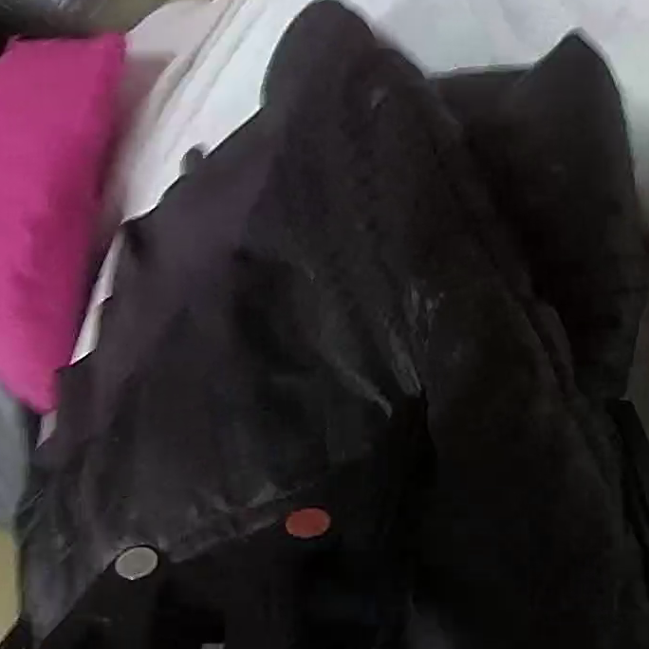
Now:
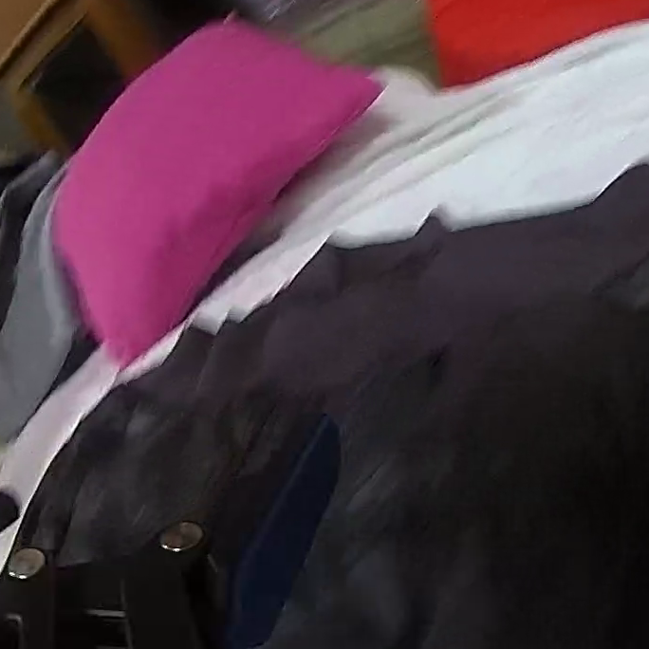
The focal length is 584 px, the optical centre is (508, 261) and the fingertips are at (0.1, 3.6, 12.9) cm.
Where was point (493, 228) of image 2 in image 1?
[229, 140]
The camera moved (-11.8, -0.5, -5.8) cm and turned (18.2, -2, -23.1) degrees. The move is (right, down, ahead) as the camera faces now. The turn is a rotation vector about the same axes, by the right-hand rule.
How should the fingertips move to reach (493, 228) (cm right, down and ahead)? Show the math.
Same point in image 1: (229, 140)
Lens distortion: too large to triangulate
Estimated depth ≈ 35.3 cm
Right of the camera = (x - centre x) · depth / focal length = (493 - 508) · 35.3 / 584 = -0.9 cm
Down from the camera = (y - centre y) · depth / focal length = (228 - 261) · 35.3 / 584 = -2.0 cm
Offset = (right, down, depth) - fingertips = (-0.9, -2.0, 35.3) - (0.1, 3.6, 12.9) = (-1.0, -5.6, 22.4) cm
Would the fingertips close on that exact spot? no
